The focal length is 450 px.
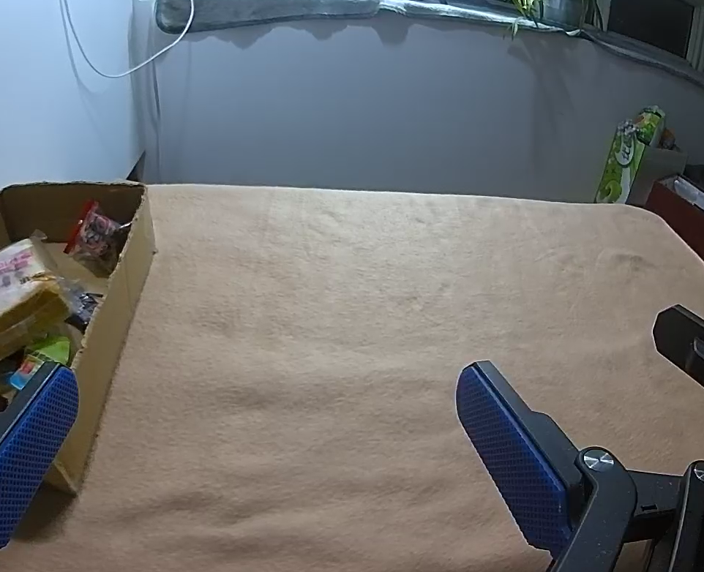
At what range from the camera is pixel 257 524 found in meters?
0.214

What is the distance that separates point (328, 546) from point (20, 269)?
0.878 ft

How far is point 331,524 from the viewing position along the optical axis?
0.220 meters

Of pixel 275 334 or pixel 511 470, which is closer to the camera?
pixel 511 470

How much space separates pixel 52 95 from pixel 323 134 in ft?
1.802

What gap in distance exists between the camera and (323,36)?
2.485ft

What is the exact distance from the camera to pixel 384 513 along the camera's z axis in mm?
229

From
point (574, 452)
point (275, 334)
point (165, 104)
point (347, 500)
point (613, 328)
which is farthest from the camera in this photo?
point (165, 104)

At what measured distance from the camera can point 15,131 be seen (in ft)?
1.186

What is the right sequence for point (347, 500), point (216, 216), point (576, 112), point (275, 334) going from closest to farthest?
1. point (347, 500)
2. point (275, 334)
3. point (216, 216)
4. point (576, 112)

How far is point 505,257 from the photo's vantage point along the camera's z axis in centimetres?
44.2

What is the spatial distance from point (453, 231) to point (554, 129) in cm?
67.5

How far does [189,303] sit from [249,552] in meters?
0.202

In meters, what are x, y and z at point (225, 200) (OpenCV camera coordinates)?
(-0.134, -0.090, 0.460)

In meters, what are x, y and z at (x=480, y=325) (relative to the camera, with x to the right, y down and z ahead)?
(0.106, 0.034, 0.360)

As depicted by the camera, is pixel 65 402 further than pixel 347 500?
No

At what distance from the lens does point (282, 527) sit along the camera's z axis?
0.705 ft

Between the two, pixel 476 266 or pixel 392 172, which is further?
pixel 392 172

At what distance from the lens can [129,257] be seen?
0.289 m

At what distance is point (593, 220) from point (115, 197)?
1.824 ft

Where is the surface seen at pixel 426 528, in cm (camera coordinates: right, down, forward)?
(4.6, 13.4, 22.4)

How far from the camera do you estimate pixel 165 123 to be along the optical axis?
813 millimetres

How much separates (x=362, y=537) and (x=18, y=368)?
0.775 ft
